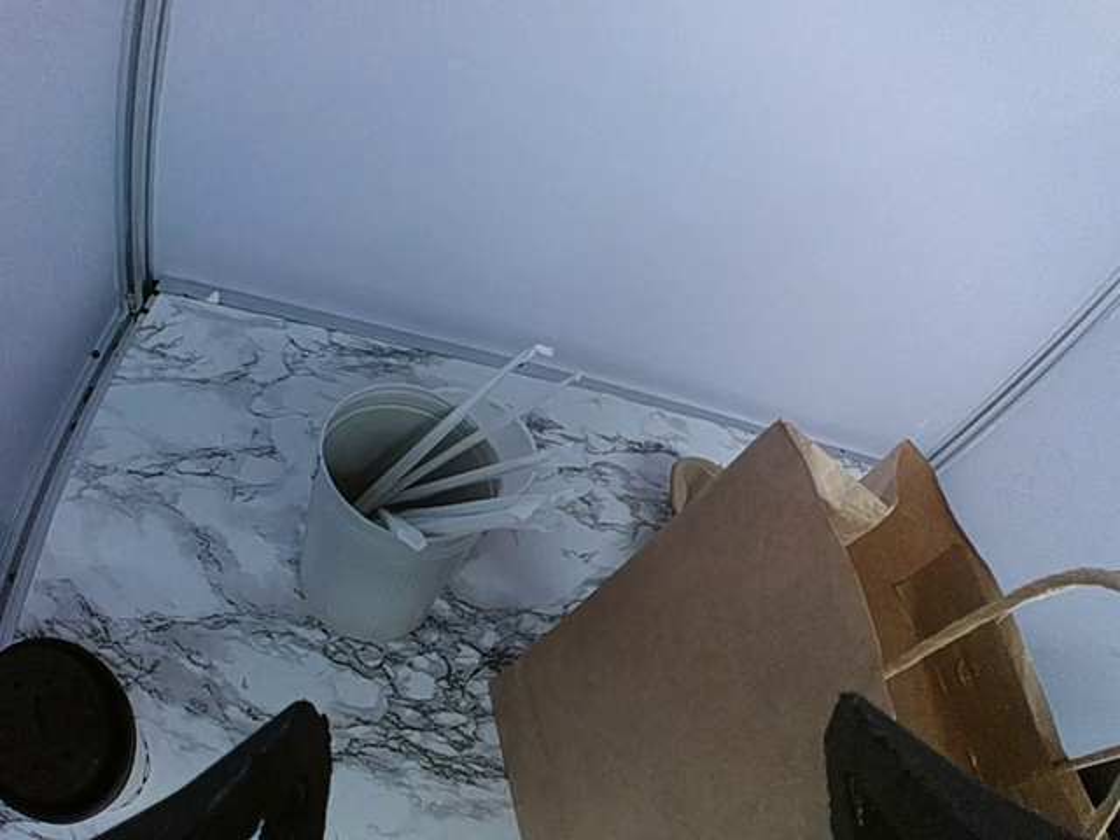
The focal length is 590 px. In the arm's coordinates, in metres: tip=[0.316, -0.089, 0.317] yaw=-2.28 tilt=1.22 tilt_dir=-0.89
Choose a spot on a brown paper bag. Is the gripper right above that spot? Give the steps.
Brown paper bag: pixel (667, 716)
Going straight down, the gripper lands at: (362, 821)
Gap right in the image ≈ 0.094 m
Gap up in the image ≈ 0.040 m
Image right, in the arm's axes = (cos(yaw), sin(yaw)) = (cos(-2.28), sin(-2.28)) = (-0.651, -0.759)
Image up, in the arm's axes = (-sin(yaw), cos(yaw)) = (0.759, -0.651)
Move = gap right × image right + gap up × image up = 0.094 × (-0.651, -0.759) + 0.040 × (0.759, -0.651) = (-0.031, -0.097) m
New position = tip + move = (0.316, -0.089) + (-0.031, -0.097) = (0.285, -0.186) m
Distance to move = √((-0.031)² + (-0.097)²) = 0.102 m
Lined up (within 0.02 m)? 0.102 ≥ 0.02, so no
